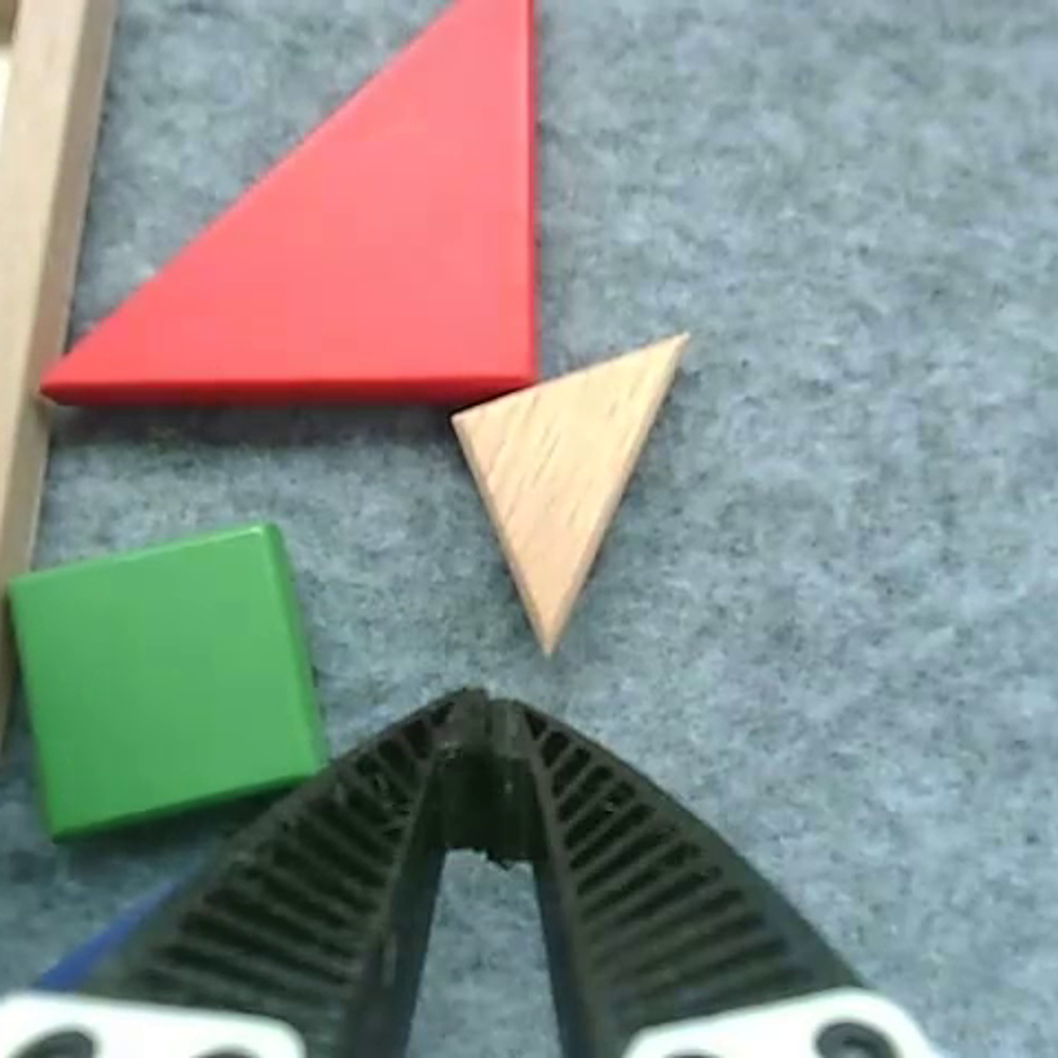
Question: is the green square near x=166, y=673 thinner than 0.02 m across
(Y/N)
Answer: N

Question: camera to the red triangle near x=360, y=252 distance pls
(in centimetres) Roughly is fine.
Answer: About 14 cm

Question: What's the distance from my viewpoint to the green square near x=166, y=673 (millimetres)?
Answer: About 128 mm

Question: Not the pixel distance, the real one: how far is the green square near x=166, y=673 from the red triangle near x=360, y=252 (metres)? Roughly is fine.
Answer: About 0.06 m

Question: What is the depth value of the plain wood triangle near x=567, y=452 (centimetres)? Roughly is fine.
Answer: About 13 cm

